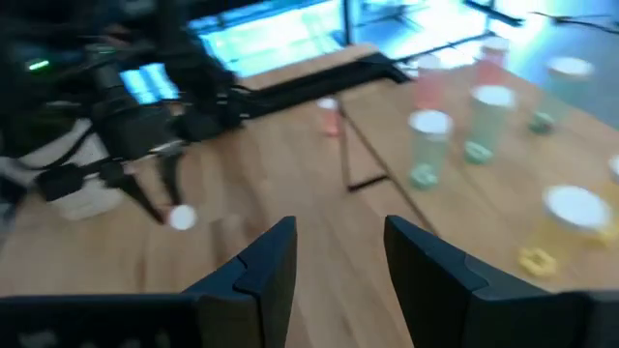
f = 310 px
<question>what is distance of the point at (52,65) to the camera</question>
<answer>Roughly 0.245 m</answer>
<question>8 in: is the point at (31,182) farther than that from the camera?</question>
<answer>Yes</answer>
